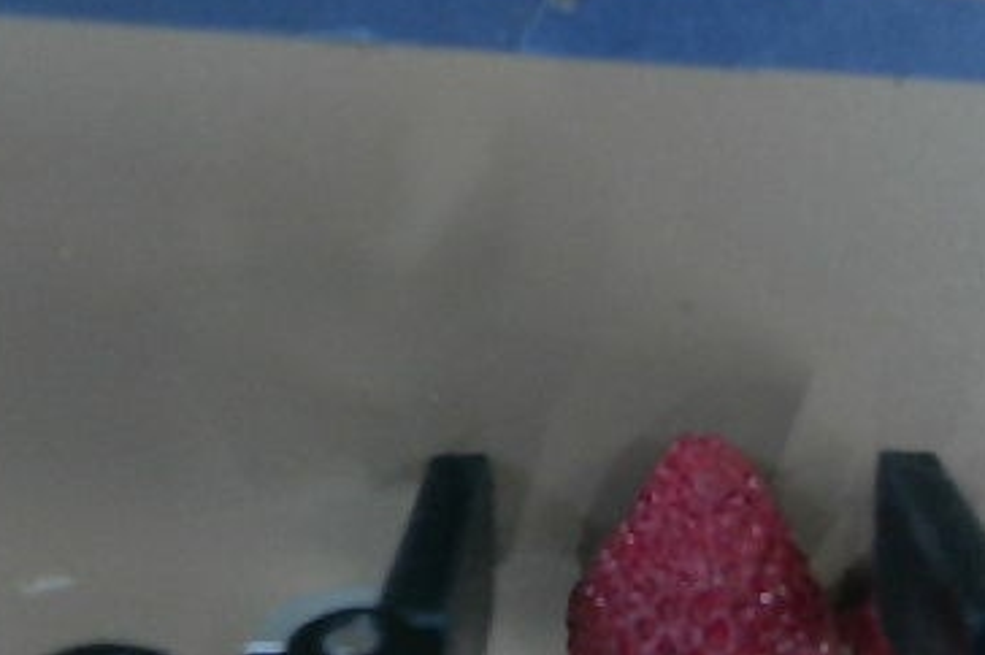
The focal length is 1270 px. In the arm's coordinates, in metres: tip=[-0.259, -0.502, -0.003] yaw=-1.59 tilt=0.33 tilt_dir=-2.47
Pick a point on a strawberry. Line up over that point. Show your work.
Strawberry: pixel (704, 642)
Spot straight below the gripper: (681, 528)
Offset right in the image ≈ -0.003 m
Offset up in the image ≈ 0.001 m
Image right, in the arm's axes = (cos(yaw), sin(yaw)) = (cos(-1.59), sin(-1.59)) = (-0.019, -1.000)
Image up, in the arm's axes = (-sin(yaw), cos(yaw)) = (1.000, -0.019)
Move = offset right · image right + offset up · image up = -0.003 · (-0.019, -1.000) + 0.001 · (1.000, -0.019) = (0.001, 0.003) m
Goal = tip + move = (-0.259, -0.502) + (0.001, 0.003) = (-0.258, -0.499) m
Distance to move = √(0.001² + 0.003²) = 0.003 m
Lined up before the move (within 0.02 m)? 0.003 < 0.02, so yes
